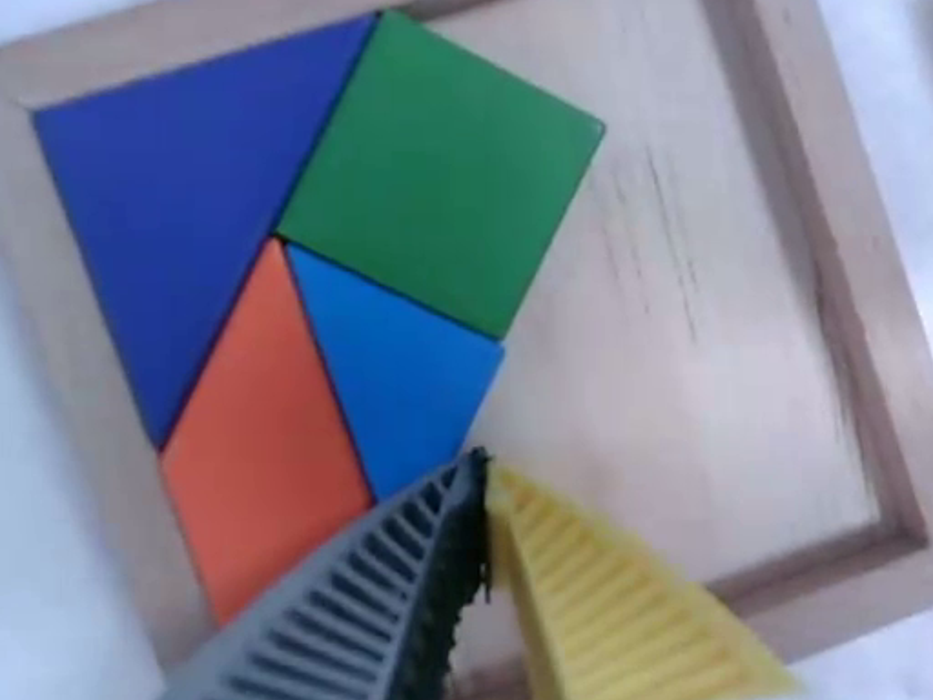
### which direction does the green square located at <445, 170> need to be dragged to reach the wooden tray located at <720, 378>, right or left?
Right.

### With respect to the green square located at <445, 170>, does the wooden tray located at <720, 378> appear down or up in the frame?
Down.

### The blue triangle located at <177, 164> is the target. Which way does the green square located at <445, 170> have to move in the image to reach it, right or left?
Left.

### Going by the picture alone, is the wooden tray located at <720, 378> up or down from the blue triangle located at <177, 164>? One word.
Down.

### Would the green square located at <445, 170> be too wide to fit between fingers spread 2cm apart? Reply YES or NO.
YES.

